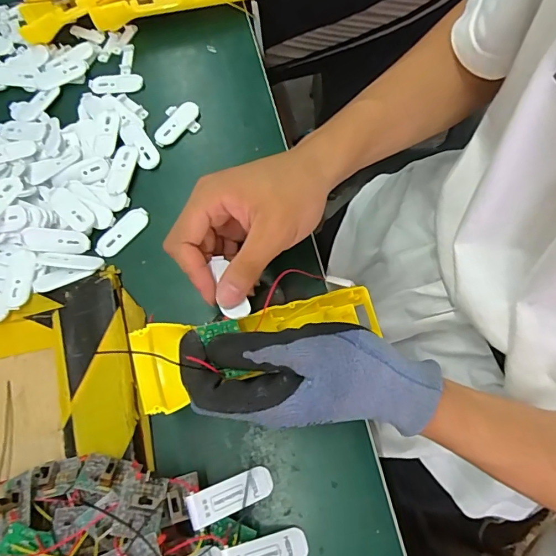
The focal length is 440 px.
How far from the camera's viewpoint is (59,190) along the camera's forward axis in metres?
0.362

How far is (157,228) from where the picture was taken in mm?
364

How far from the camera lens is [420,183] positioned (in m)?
0.434

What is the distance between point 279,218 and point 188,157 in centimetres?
14.7

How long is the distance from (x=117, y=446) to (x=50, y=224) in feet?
0.588

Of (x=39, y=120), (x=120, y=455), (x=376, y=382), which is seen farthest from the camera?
(x=39, y=120)

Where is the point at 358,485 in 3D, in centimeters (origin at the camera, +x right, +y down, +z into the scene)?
(5.4, 13.9, 29.7)

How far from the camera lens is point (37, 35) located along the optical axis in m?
0.405

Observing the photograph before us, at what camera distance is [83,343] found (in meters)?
0.325

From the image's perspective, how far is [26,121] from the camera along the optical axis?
1.283 feet

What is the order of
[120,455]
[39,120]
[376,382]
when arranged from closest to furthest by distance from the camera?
[376,382] → [120,455] → [39,120]

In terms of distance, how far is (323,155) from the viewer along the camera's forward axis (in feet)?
1.009

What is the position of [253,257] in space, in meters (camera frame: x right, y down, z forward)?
(-0.016, -0.013, 0.280)

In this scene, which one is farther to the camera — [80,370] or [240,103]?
[240,103]

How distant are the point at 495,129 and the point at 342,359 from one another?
216 millimetres

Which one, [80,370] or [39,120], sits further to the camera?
[39,120]

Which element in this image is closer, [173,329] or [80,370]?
[173,329]

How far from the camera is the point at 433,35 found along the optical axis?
0.365 meters

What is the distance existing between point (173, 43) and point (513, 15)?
0.978 ft

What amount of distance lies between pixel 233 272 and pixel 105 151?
18.8 cm

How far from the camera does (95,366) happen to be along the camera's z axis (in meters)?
0.315

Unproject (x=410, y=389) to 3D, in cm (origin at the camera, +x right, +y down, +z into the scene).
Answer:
(7.9, 6.6, 26.4)
